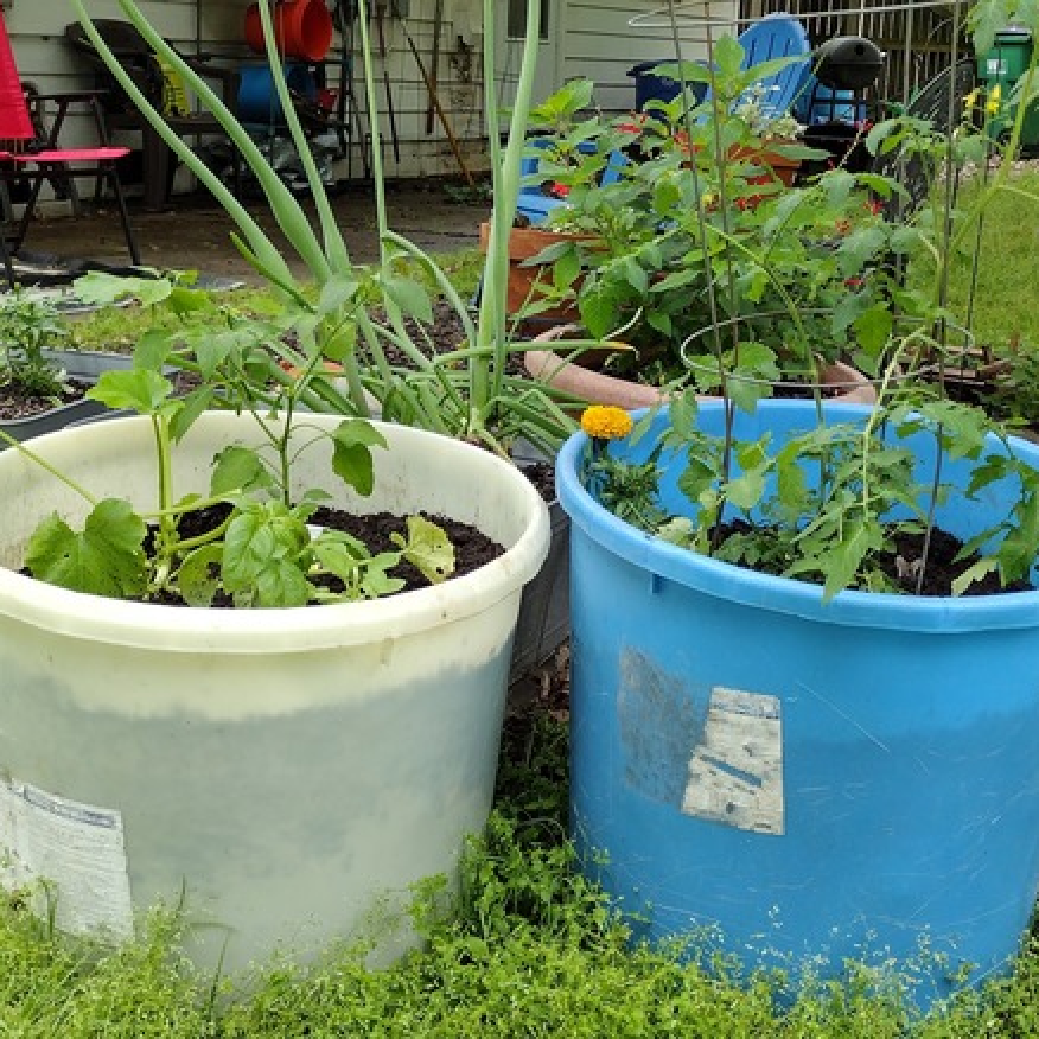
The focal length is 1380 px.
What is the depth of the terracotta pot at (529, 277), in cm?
292.2
